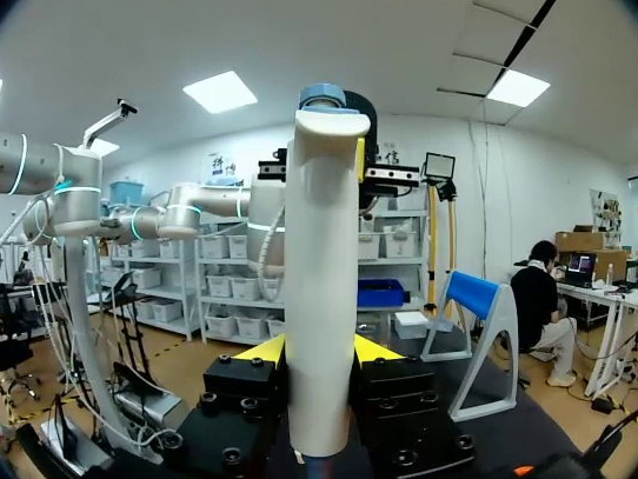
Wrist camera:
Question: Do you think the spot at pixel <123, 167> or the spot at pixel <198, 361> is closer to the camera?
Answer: the spot at pixel <198, 361>

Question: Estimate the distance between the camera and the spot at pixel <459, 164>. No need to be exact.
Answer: approx. 2.5 meters

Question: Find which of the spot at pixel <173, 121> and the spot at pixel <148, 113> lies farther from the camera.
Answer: the spot at pixel <173, 121>

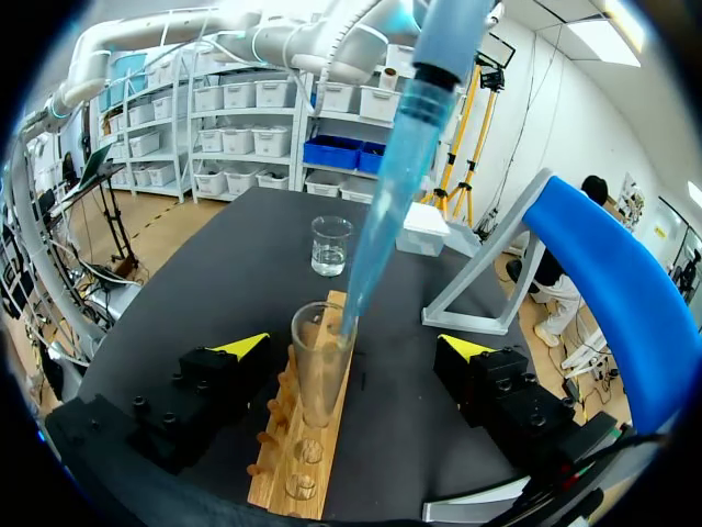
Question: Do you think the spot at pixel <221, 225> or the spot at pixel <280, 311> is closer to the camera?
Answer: the spot at pixel <280, 311>

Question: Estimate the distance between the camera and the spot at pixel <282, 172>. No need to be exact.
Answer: approx. 2.0 meters

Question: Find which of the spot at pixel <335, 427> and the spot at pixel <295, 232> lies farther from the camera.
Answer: the spot at pixel <295, 232>

